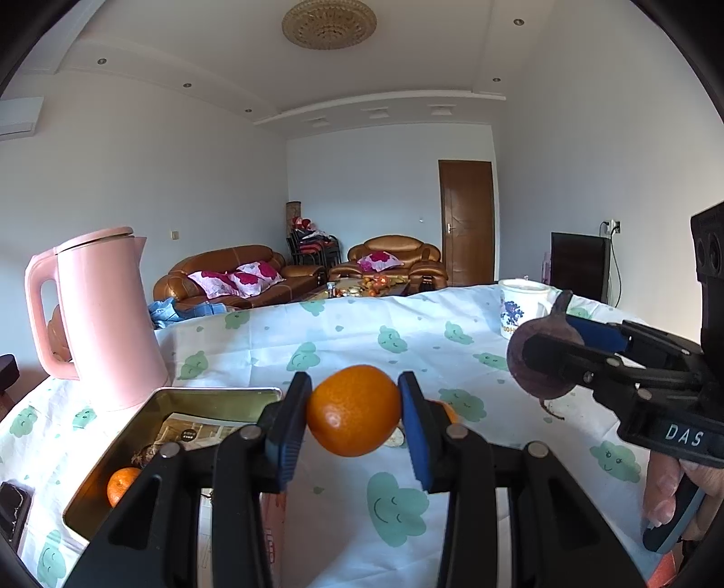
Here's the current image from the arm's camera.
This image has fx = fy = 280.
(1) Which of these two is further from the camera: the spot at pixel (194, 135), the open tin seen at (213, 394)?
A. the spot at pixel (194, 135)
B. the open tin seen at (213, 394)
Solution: A
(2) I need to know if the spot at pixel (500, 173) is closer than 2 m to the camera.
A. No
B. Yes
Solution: A
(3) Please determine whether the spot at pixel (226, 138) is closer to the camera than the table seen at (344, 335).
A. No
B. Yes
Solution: A
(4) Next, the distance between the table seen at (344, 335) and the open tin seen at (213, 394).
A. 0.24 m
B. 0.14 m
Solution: A
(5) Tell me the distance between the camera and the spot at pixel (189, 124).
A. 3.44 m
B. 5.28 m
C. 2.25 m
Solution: C
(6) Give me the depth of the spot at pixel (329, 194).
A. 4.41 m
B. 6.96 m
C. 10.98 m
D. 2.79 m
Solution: A
